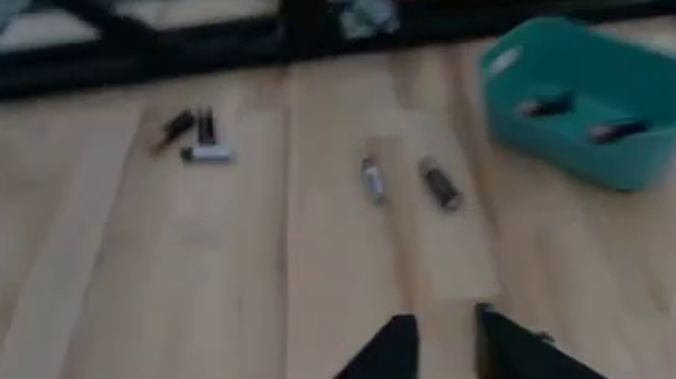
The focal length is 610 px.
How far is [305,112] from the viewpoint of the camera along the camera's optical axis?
542 millimetres

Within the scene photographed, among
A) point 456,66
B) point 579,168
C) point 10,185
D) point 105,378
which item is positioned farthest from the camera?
point 456,66

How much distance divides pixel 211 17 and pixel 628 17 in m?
0.437

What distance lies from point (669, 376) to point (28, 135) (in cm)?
54.8

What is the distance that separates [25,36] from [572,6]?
1.897 ft

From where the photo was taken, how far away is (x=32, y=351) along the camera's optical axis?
0.387m

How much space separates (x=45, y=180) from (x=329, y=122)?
23.9 centimetres

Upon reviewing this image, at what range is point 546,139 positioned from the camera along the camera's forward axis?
1.417 feet

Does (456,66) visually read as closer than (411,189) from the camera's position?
No

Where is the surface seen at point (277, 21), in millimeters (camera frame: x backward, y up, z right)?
(-616, 164, -58)

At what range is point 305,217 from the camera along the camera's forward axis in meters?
0.445

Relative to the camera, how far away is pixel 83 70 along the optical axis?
0.614m

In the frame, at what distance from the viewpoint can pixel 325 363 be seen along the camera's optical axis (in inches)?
13.80

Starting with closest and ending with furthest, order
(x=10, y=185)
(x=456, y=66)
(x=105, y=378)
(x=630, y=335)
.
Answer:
(x=630, y=335) → (x=105, y=378) → (x=10, y=185) → (x=456, y=66)

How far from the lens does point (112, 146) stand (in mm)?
542

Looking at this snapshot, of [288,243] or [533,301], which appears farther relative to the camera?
[288,243]

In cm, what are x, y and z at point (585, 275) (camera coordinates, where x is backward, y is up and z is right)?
(-37.2, -5.4, 15.7)

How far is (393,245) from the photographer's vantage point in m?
0.413

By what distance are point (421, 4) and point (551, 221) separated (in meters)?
0.311

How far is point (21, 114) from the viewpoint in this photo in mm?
600

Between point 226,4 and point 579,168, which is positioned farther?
point 226,4

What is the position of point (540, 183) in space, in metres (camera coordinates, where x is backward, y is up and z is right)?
(-0.438, 0.004, 0.149)

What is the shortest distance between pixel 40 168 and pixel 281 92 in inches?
8.47
